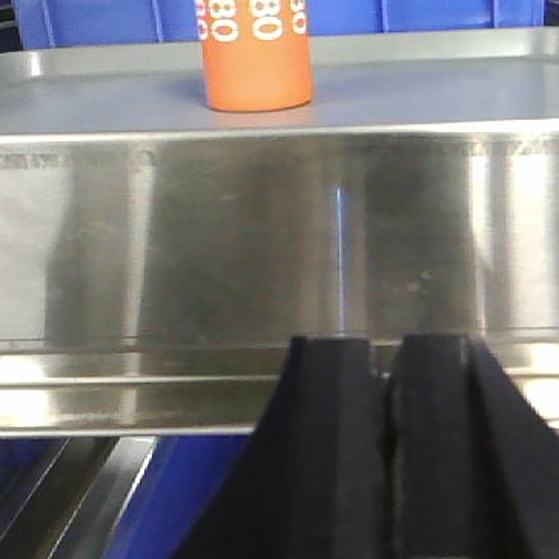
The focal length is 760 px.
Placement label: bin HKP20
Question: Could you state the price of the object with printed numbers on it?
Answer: The price of that object cannot be determined from the photo.

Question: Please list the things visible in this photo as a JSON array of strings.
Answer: ["orange cylindrical object with pale printed numbers", "shiny metal surface with a raised front side", "blue plastic-looking objects", "dark gripper fingers"]

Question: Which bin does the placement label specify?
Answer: The placement label specifies bin HKP20.

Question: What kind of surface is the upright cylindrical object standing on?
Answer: It is standing on a shiny, silver-coloured metal surface.

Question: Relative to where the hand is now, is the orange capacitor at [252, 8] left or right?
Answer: From what I can see, left.

